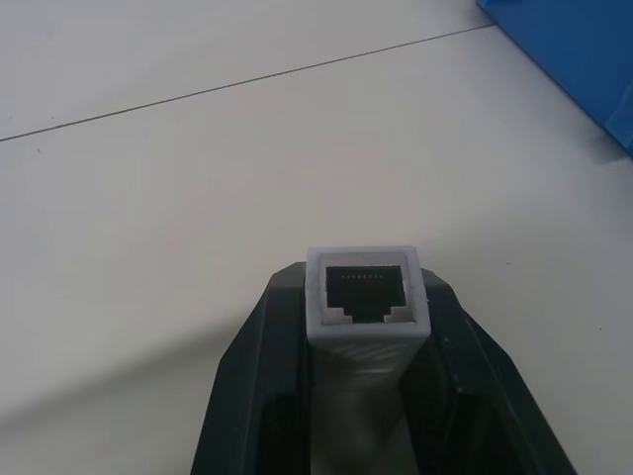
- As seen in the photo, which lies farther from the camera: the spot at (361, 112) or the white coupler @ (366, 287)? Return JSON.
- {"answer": "spot at (361, 112)"}
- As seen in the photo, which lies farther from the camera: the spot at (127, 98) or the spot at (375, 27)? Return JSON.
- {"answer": "spot at (375, 27)"}
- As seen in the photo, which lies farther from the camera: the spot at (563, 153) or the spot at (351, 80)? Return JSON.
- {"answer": "spot at (351, 80)"}
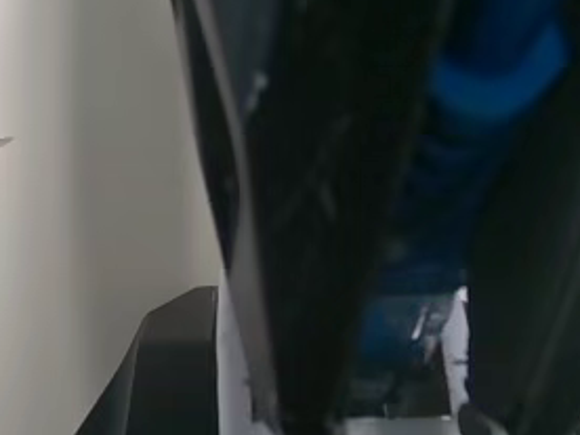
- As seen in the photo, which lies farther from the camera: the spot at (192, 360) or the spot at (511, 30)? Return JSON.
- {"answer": "spot at (192, 360)"}
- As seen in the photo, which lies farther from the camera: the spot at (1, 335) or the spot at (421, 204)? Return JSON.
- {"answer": "spot at (1, 335)"}
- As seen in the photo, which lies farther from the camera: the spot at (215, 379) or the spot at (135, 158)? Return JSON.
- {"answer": "spot at (135, 158)"}
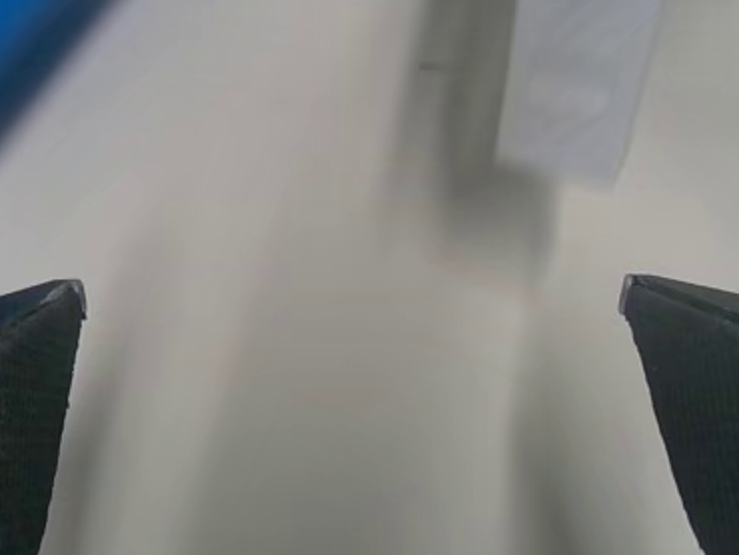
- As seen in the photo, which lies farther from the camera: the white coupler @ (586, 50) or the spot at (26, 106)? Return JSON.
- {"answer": "spot at (26, 106)"}
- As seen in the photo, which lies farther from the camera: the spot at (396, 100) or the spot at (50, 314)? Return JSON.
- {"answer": "spot at (396, 100)"}
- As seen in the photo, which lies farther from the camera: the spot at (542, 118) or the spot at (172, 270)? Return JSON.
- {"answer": "spot at (172, 270)"}
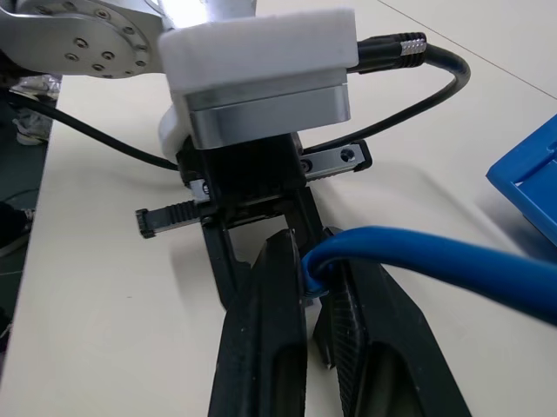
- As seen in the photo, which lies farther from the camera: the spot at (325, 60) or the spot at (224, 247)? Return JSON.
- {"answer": "spot at (224, 247)"}
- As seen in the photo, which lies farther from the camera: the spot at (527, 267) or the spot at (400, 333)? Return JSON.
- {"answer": "spot at (400, 333)"}
